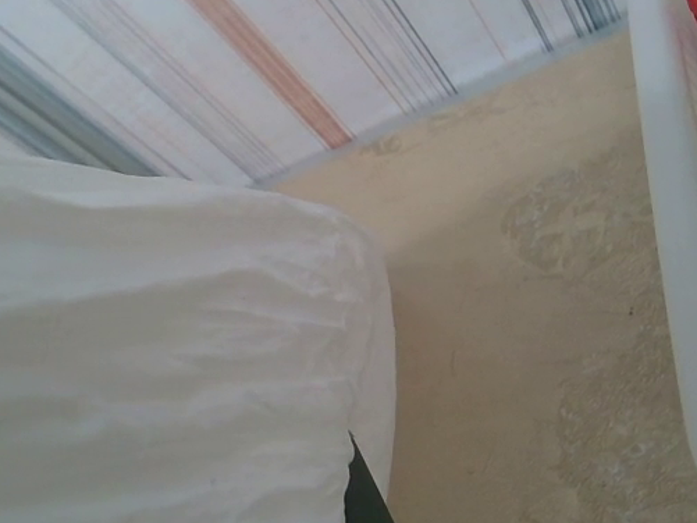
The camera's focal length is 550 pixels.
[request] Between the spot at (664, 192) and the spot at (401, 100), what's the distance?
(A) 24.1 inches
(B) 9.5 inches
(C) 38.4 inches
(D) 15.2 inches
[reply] D
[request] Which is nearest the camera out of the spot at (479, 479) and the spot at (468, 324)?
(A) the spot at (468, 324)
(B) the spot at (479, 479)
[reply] B
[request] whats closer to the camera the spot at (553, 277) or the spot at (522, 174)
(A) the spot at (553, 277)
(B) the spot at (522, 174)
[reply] A
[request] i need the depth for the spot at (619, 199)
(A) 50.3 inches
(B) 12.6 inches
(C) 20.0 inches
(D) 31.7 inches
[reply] B
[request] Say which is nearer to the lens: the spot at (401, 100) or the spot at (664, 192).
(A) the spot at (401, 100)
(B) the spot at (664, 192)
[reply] B
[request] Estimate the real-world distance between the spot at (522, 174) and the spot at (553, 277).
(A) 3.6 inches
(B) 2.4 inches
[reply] A
